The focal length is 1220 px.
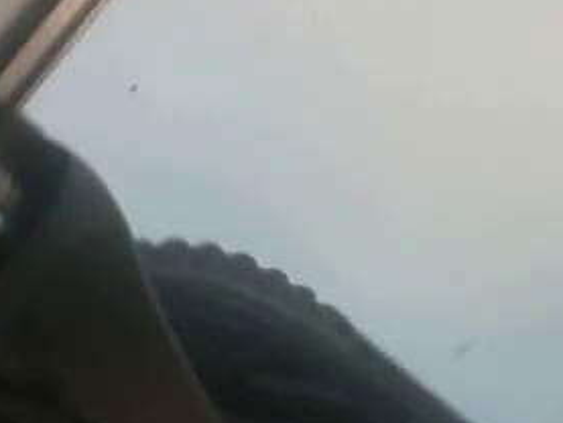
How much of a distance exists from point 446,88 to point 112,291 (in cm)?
38.6

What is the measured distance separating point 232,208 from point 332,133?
0.055 meters

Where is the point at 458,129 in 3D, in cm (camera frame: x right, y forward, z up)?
(7.4, 51.0, 3.5)

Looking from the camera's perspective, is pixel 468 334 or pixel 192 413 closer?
pixel 192 413

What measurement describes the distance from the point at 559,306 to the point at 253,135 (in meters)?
0.142

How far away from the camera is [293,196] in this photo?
19.34 inches

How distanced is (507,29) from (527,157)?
0.209 feet

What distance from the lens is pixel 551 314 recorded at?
0.475 m

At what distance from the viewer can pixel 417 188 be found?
19.54 inches

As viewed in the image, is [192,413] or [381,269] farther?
[381,269]

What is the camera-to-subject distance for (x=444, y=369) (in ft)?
1.513

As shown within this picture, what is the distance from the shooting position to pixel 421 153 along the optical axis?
0.504m

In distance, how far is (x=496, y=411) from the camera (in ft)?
1.493

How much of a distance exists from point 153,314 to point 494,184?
1.192ft

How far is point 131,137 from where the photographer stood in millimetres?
498

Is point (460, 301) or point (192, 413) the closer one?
point (192, 413)

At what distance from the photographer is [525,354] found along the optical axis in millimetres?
466

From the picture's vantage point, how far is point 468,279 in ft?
1.572

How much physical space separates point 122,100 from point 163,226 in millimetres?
60

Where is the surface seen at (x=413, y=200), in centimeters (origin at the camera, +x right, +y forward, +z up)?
(5.4, 49.4, 0.5)

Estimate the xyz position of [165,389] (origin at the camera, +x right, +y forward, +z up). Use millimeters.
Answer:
(-15, 154, -22)
